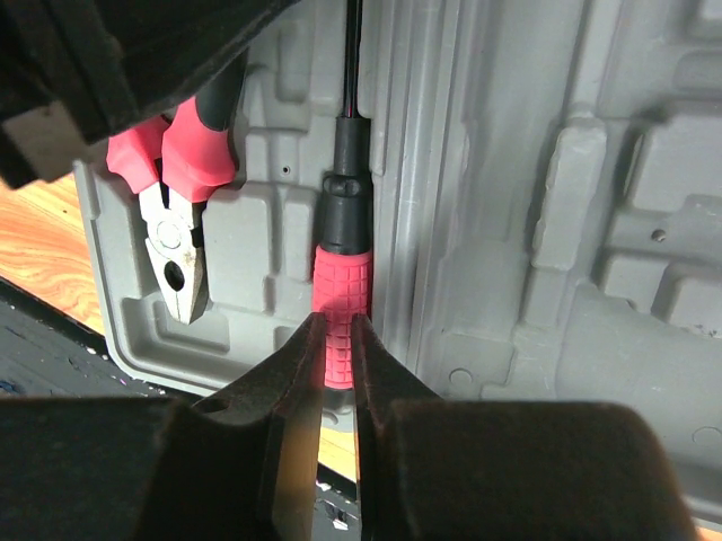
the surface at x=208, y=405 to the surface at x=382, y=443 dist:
1.7 inches.
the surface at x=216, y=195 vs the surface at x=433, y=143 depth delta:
0.9 inches.
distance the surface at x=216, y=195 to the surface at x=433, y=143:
3.0 inches.
